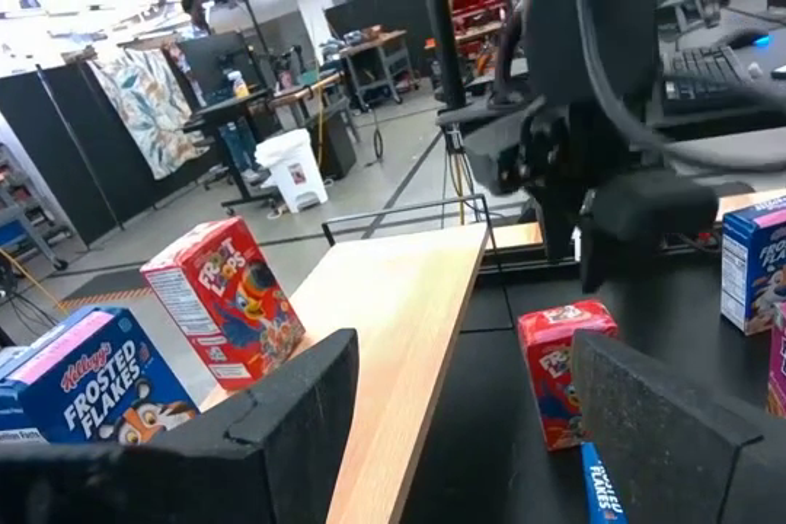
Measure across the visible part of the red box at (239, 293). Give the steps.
Actual span ≈ 7.8 cm
Edges: (184, 331), (271, 273)
Apparent span = √((271 − 184)² + (331 − 273)²) = 105 px
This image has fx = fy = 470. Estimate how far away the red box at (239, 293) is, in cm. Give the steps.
Distance from the camera = focal length × actual span ÷ apparent span = 470 × 7.8 ÷ 105 = 34.9 cm
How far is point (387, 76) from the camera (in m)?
5.280
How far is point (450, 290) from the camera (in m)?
0.419
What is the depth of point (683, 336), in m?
0.488
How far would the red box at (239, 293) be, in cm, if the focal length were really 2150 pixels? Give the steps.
Distance from the camera = focal length × actual span ÷ apparent span = 2150 × 7.8 ÷ 105 = 159.7 cm
